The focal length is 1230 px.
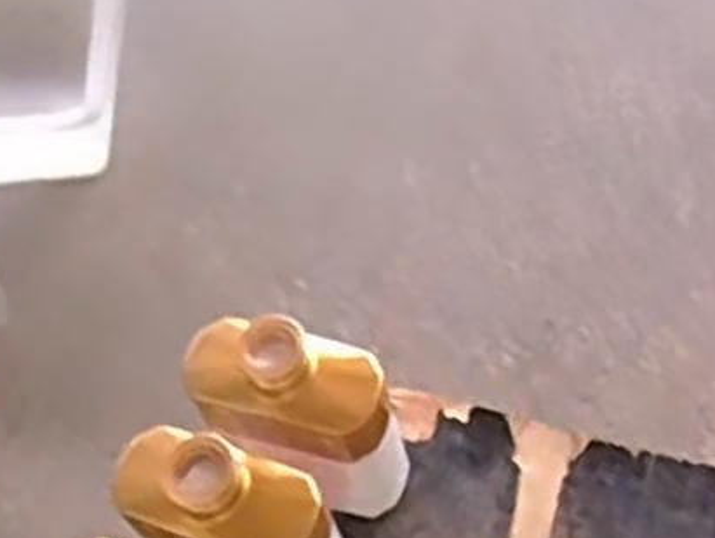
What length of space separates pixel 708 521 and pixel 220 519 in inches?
12.38

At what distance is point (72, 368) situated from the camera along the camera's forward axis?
1.471 meters

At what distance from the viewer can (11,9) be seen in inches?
76.07

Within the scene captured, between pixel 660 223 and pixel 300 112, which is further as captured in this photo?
pixel 300 112

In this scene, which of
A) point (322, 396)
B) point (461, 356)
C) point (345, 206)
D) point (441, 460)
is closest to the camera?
point (322, 396)

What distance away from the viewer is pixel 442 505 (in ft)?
2.622

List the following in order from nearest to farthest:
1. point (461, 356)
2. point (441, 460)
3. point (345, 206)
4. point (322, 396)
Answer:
point (322, 396)
point (441, 460)
point (461, 356)
point (345, 206)

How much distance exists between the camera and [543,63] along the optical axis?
1.586 metres

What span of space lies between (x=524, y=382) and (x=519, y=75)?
44.5 cm

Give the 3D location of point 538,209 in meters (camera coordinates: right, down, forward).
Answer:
(0.218, -0.071, 1.472)

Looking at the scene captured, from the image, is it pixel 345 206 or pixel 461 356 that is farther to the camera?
pixel 345 206

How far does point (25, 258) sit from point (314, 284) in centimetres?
33.4

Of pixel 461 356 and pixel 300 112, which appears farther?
pixel 300 112

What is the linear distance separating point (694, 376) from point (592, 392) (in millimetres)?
116

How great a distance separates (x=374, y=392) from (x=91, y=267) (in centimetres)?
84.9

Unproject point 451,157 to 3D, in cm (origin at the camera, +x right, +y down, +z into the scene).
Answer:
(11.7, -13.9, 153.2)

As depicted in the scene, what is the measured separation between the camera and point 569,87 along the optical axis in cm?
156.4

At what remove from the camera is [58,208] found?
150.1cm

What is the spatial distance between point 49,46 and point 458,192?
790mm

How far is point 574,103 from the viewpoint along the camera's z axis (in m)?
1.551

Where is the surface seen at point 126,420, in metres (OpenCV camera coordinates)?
(-0.257, 0.170, 1.456)

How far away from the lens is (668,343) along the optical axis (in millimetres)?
1343

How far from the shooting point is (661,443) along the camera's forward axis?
4.236 ft
